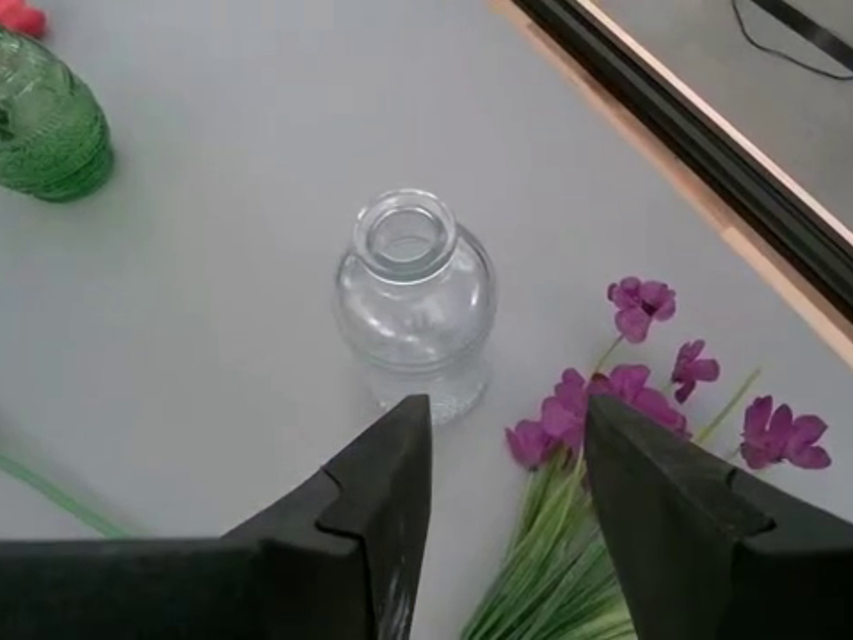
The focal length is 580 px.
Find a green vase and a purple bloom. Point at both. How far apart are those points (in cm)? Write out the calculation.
Green vase: at (13, 112), depth ≈ 29.1 cm
Purple bloom: at (642, 299), depth ≈ 26.0 cm
Difference across the image ≈ 32.6 cm
Depth difference = 29.1 - 26.0 = 3.1 cm
Total distance = sqrt(difference across the image^2 + depth difference^2) = sqrt(32.6^2 + 3.1^2) = 32.7 cm
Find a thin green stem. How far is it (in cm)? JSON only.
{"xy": [6, 463], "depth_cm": 28.1}
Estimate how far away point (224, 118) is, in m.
0.38
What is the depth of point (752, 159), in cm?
33.5
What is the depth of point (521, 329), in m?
0.31
